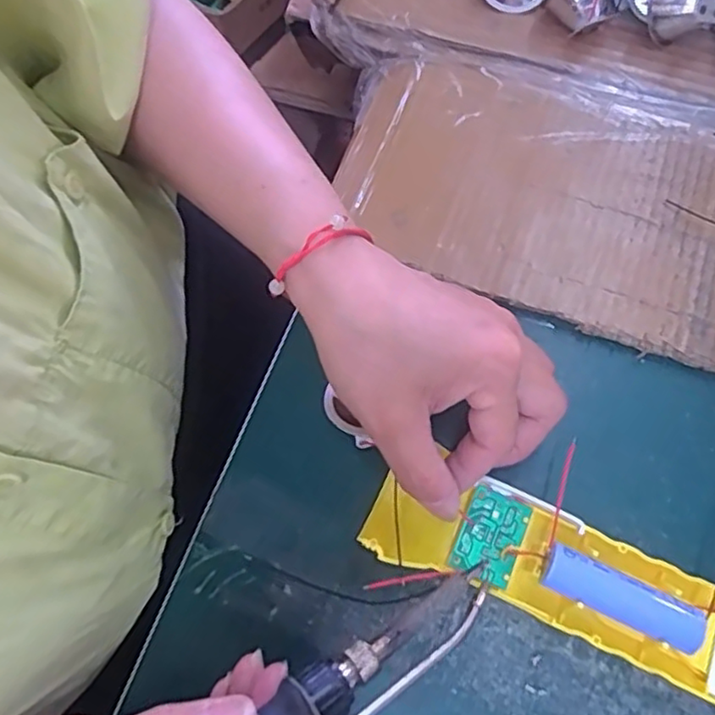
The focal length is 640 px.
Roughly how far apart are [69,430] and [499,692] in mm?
202

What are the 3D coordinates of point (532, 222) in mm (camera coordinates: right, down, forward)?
(94, -72, 330)

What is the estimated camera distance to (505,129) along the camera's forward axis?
35.5cm

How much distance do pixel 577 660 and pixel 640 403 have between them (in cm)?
11.7

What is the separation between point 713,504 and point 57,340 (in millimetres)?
285

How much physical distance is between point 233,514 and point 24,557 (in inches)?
3.57

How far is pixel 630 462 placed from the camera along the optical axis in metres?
0.30

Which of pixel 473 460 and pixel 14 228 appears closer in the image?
pixel 14 228

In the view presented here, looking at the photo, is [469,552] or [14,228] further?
[469,552]

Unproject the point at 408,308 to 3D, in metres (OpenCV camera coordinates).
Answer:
(0.020, -0.019, 0.241)

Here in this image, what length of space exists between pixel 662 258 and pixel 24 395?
288 mm

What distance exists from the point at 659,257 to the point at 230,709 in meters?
0.27

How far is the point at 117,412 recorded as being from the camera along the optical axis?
0.27m

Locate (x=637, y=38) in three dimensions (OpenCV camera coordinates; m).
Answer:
(0.164, -0.187, 0.347)

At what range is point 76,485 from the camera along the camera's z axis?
257 mm

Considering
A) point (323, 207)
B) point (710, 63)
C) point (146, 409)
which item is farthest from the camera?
point (710, 63)

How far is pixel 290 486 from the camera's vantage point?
1.050 feet

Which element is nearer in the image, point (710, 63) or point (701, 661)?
point (701, 661)

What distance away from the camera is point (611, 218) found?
326 mm

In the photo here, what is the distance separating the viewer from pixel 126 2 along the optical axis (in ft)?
0.85

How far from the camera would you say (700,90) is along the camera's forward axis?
33.6cm

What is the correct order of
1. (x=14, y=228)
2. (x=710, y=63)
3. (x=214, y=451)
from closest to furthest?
(x=14, y=228) → (x=710, y=63) → (x=214, y=451)

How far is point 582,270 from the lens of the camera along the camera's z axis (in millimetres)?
319
